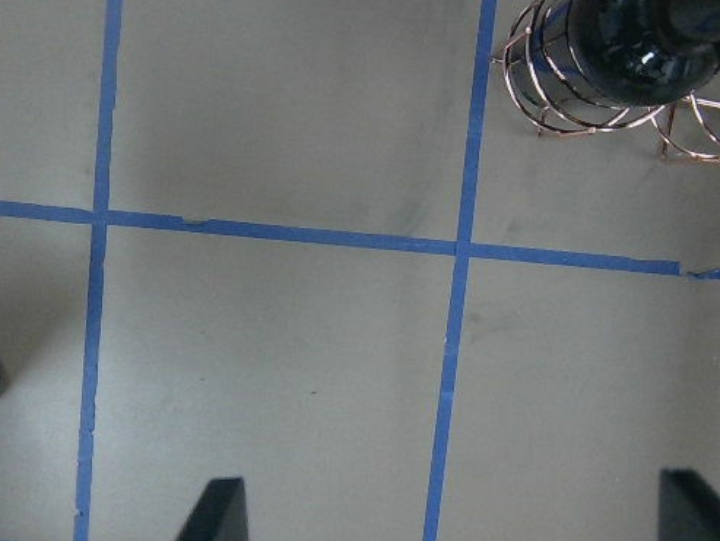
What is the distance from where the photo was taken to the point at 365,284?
46.4cm

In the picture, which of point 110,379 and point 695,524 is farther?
point 110,379

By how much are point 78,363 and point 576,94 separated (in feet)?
1.202

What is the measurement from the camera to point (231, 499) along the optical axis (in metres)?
0.138

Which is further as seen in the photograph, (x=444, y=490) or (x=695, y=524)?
(x=444, y=490)

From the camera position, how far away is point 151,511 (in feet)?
1.612

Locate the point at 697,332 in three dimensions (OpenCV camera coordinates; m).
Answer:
(0.238, 0.044, 0.465)

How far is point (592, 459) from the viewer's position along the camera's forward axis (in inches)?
18.94

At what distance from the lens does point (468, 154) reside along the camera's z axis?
17.66 inches

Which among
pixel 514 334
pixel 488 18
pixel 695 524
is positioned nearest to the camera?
pixel 695 524

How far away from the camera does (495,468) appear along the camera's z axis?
0.483 metres

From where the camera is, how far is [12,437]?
1.591 feet

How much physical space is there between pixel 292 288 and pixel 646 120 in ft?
0.868

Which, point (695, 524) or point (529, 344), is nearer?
point (695, 524)

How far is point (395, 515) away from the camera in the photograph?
0.489 metres

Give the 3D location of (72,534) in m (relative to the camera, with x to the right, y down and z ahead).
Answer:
(-0.201, 0.184, 0.495)

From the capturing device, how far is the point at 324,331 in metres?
0.469

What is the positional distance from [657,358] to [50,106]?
1.464ft

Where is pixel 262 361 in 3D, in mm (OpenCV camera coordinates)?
(-67, 62, 473)

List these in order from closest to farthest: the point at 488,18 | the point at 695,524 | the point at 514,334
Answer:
the point at 695,524 → the point at 488,18 → the point at 514,334

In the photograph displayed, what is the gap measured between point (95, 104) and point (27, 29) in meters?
0.063

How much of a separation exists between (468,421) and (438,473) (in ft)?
0.139

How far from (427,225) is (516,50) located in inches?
5.10
